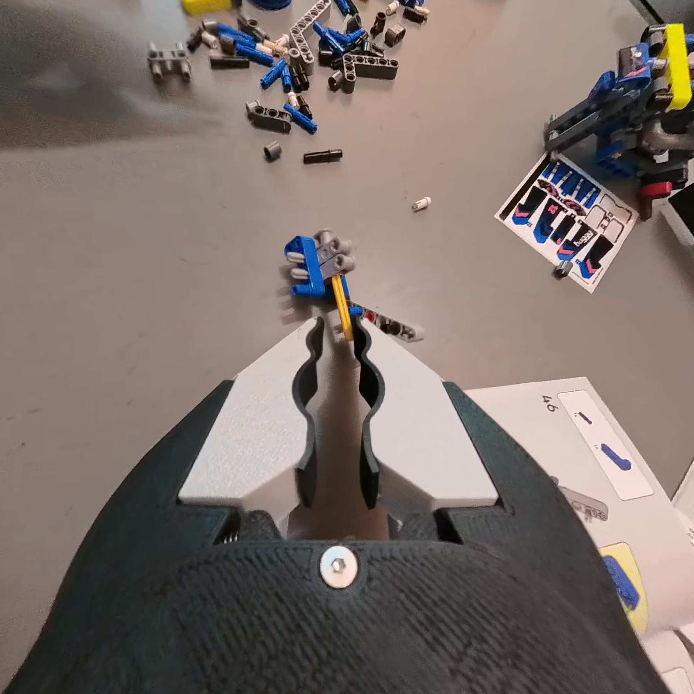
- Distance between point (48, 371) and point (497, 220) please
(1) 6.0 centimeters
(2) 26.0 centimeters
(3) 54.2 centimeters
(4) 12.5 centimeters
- (2)
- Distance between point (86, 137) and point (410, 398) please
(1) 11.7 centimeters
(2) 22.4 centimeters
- (2)
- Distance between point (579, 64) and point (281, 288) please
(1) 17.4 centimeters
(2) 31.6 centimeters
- (2)
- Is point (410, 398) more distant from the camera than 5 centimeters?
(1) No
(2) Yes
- (2)
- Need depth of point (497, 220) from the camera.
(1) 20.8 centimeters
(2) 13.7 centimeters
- (1)
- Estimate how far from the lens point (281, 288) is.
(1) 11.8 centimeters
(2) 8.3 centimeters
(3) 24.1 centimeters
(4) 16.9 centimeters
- (4)
